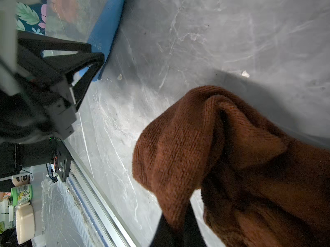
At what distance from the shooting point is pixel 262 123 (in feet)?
0.308

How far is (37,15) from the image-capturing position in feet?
1.724

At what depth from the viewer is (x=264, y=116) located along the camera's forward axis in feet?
0.323

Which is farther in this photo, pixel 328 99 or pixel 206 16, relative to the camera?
pixel 206 16

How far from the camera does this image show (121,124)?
21.7cm

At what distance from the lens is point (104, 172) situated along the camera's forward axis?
255mm

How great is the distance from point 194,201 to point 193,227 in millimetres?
77

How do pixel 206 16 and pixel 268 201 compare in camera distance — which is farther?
pixel 206 16

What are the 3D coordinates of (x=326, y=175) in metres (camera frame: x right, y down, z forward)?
(0.094, 0.028, 0.076)

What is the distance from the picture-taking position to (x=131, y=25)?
7.68 inches

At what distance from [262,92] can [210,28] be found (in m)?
0.071

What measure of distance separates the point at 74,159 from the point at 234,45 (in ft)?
1.258

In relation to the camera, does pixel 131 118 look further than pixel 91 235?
No

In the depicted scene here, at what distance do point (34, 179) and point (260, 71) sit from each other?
0.845 metres

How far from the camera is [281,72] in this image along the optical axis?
92 mm

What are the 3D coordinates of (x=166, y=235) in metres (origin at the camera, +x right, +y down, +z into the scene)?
(0.001, 0.049, 0.066)

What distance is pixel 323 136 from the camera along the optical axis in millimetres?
80

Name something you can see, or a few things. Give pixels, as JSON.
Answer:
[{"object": "brown cloth", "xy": [237, 153]}]
